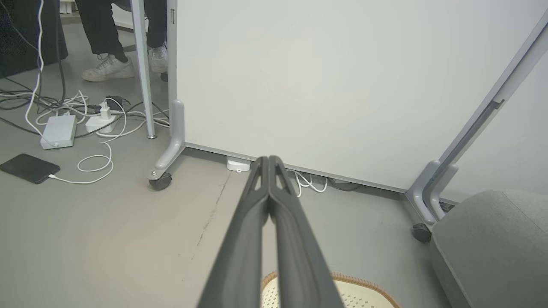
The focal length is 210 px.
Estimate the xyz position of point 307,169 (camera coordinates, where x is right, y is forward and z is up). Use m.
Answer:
(0.129, 0.828, -0.087)

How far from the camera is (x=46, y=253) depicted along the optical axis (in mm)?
462

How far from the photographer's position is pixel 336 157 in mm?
789

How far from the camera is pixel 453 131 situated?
70.0 centimetres

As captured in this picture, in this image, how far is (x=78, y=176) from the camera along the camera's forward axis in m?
0.658

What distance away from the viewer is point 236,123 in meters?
0.743

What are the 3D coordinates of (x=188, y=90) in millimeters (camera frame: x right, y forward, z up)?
(-285, 692, 188)

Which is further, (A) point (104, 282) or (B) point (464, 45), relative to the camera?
(B) point (464, 45)

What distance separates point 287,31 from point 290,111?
0.235 metres

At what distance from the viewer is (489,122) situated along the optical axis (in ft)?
2.204

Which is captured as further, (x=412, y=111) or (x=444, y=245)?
(x=412, y=111)

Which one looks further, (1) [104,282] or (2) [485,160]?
(2) [485,160]

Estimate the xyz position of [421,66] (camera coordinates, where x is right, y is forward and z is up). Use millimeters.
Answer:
(425, 600, 233)

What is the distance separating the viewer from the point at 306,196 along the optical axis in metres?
0.809

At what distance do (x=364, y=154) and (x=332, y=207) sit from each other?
23.4cm

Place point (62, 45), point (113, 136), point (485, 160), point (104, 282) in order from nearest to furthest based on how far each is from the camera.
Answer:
point (104, 282) → point (485, 160) → point (113, 136) → point (62, 45)

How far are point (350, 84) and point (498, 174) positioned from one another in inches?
28.13

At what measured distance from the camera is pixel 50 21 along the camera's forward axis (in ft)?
3.982

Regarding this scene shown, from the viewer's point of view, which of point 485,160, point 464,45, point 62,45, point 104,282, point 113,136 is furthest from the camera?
point 62,45

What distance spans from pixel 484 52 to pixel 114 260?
1122mm

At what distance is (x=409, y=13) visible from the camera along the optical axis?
53.2 centimetres

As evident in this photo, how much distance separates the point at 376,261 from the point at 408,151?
396 mm

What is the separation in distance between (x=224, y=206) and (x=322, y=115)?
44.3cm
